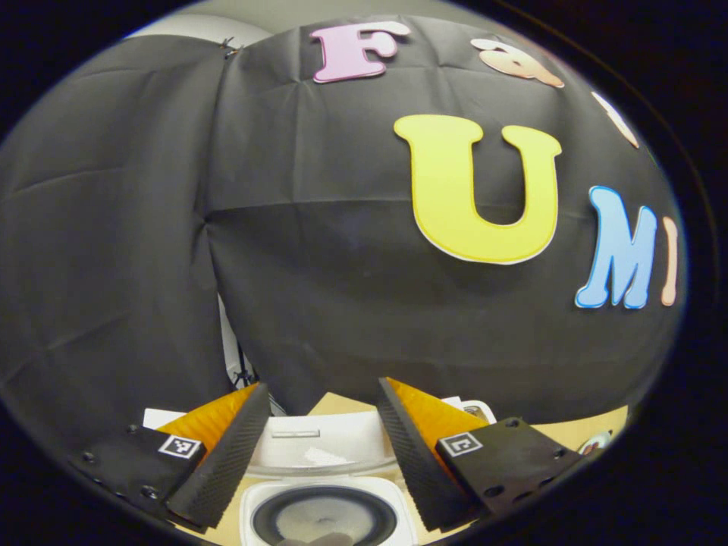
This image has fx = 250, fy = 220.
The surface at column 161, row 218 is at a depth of 420 millimetres.
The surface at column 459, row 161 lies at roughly 393 millimetres from the camera.
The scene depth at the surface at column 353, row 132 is 428 millimetres.
